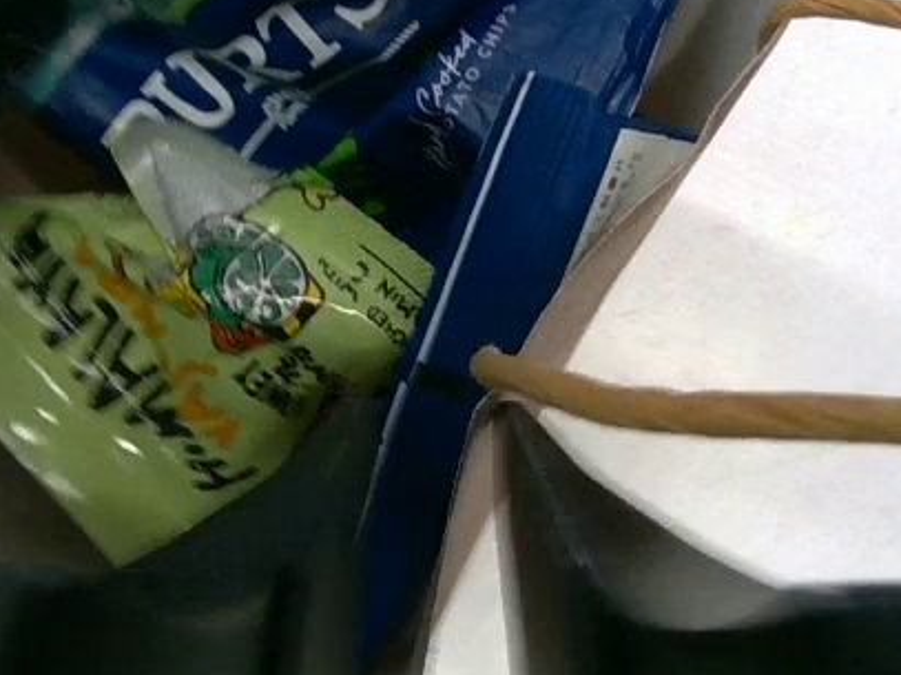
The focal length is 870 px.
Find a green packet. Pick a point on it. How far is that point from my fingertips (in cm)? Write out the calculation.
Where the fingertips would meet: at (432, 422), depth ≈ 14.9 cm
Green packet: at (160, 348), depth ≈ 16.1 cm
Ahead = object depth − fingertip depth = 16.1 − 14.9 = 1.2 cm
Right of the fingertips ≈ -5.0 cm
Down from the fingertips ≈ -1.2 cm
Distance = √(ahead² + right² + down²) = √(1.2² + (-5.0)² + (-1.2)²) = 5.3 cm
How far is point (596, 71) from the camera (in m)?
0.163
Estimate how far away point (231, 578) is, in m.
0.075
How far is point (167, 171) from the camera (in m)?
0.162
